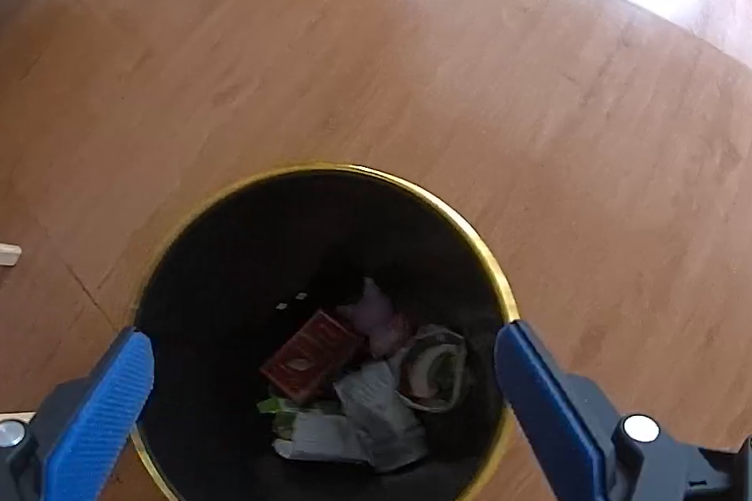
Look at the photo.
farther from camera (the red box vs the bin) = The red box
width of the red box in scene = 5.7 centimetres
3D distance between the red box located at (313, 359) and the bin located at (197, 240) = 18.3 centimetres
